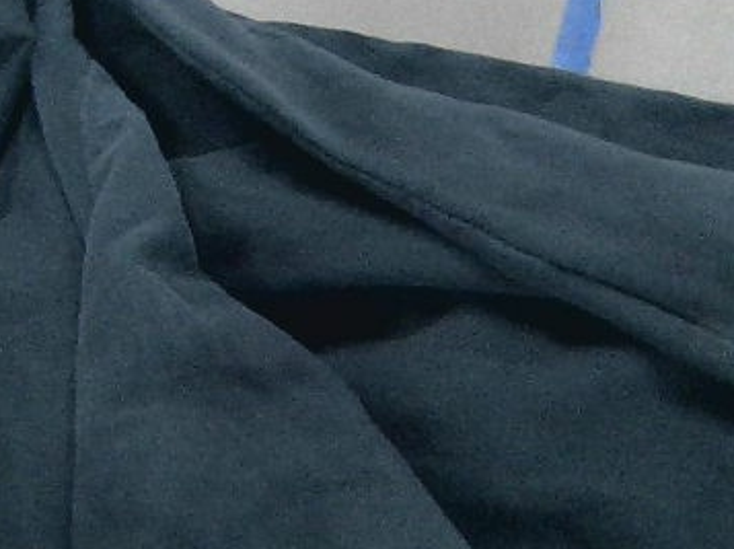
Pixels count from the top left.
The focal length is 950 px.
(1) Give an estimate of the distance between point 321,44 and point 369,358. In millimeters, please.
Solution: 95 mm
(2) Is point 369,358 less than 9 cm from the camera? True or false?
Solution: False
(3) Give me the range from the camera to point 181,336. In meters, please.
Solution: Roughly 0.201 m.
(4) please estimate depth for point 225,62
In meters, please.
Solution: Roughly 0.232 m.
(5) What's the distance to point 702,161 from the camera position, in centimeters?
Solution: 23.0 cm or so.
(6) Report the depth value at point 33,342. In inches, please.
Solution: It's about 8.7 in away.
